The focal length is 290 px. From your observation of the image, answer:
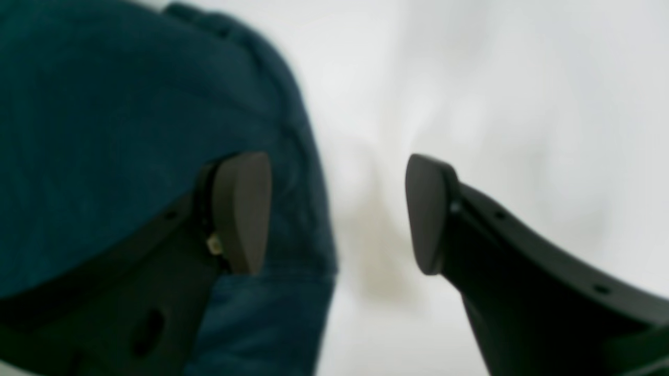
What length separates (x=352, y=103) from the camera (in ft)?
0.543

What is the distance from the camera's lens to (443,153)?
16.5 cm

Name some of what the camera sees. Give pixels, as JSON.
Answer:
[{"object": "t-shirt", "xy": [104, 130]}]
